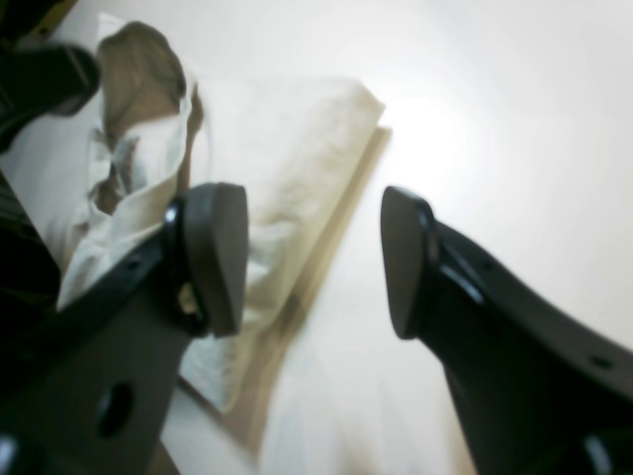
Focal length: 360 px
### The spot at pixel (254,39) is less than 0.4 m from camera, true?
yes

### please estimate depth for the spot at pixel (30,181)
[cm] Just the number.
40.3

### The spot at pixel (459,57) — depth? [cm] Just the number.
23.6

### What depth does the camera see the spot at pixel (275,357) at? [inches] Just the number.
8.6

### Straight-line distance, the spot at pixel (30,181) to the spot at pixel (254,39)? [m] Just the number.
0.303

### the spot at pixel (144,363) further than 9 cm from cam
no

